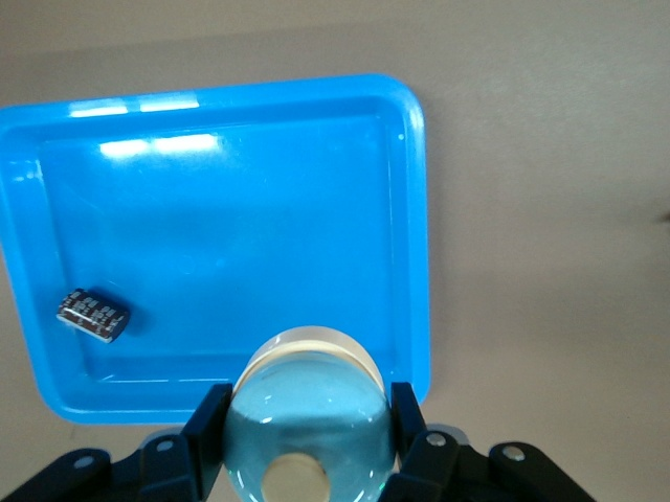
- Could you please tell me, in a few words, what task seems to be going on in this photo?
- Moving a clear, rounded container
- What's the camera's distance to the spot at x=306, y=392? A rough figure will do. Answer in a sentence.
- The camera is 123 mm from the spot at x=306, y=392.
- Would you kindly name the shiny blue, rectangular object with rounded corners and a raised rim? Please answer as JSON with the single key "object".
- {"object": "tray"}
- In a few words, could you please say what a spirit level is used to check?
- Whether a surface is level or plumb
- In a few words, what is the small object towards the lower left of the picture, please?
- A dark cylinder with pale markings, like a capacitor
